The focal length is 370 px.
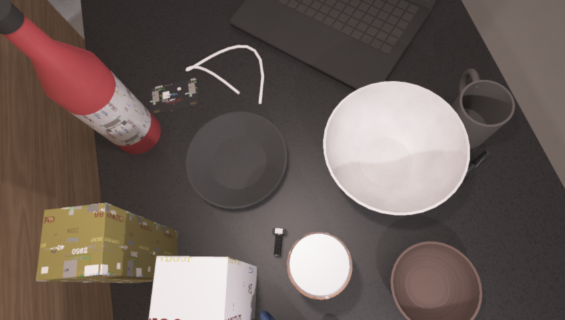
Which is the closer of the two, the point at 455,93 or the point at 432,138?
the point at 432,138

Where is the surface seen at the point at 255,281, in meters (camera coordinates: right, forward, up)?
(-0.039, 0.532, -0.173)

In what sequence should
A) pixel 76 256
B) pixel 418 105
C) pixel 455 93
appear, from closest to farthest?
pixel 76 256 < pixel 418 105 < pixel 455 93

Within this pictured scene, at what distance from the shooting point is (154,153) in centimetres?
62.2

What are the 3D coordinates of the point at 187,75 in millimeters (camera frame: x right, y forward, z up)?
(-170, 665, 152)

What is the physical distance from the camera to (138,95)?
0.660m

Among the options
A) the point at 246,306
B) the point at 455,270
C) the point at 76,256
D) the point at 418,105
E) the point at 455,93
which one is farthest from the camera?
the point at 455,93

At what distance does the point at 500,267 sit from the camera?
51.8cm

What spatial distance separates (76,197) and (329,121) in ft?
2.179

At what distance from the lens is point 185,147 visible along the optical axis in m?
0.620

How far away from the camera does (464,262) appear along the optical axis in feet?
1.619

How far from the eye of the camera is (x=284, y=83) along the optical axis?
0.642 meters

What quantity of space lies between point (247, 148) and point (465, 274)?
36.4cm

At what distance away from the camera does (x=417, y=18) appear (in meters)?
0.647

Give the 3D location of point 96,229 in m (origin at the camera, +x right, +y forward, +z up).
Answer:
(-0.185, 0.371, -0.070)

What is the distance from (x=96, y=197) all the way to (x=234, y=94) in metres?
0.552

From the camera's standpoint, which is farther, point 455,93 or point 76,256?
point 455,93

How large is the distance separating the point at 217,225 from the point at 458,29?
20.74 inches

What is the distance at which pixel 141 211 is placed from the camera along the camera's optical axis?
0.591 meters

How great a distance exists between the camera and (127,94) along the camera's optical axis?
525mm

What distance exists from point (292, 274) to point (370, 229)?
165 mm

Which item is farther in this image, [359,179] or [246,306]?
[359,179]

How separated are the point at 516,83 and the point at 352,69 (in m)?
0.943
